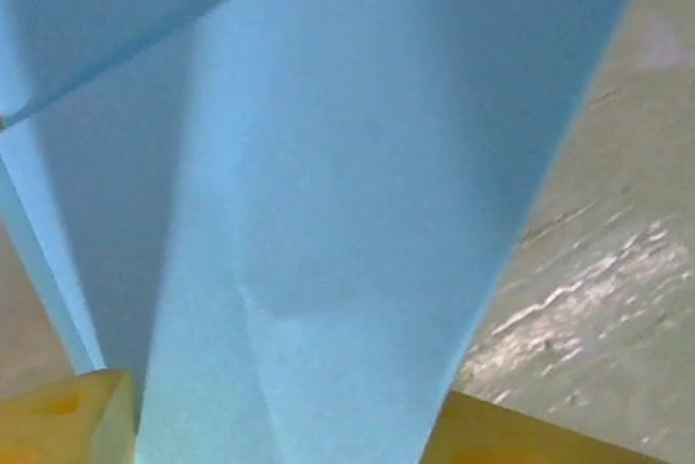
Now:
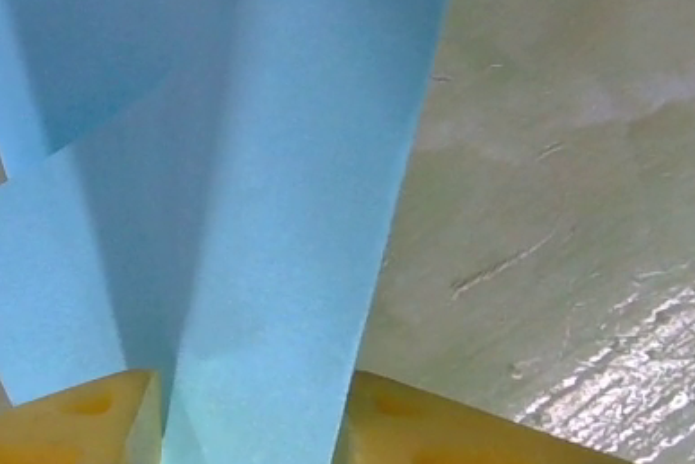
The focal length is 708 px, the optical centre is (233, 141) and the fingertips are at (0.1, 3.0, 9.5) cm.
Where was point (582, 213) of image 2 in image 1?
[637, 171]
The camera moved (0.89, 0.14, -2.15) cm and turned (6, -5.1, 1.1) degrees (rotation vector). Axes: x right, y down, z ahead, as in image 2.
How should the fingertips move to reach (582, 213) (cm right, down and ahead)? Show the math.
Same point in image 1: (637, 171)
Lens distortion: small
Without the rotation = (637, 171) rotated by (-6, 5.1, -1.1) degrees = (731, 241)
Disparity in x = 731 - 582 = 149 px
Pixels from centre = 731 - 233 = 498 px
Depth = (focal length * move right - pixels from centre * move ahead) / disparity = (708 * 0.89 - 498 * (-2.15)) / 149 = (630.12 - (-1070.7)) / 149 = 1700.82 / 149 = 11.4 cm
Right of the camera = (x - centre x) * depth / focal length = (582 - 233) * 11.4 / 708 = 5.6 cm
Down from the camera = (y - centre y) * depth / focal length = (213 - 141) * 11.4 / 708 = 1.2 cm
From the fingertips = (right, down, depth) - fingertips = (5.6, 1.2, 11.4) - (0.1, 3.0, 9.5) = (5.5, -1.8, 1.9) cm
Between the fingers? no
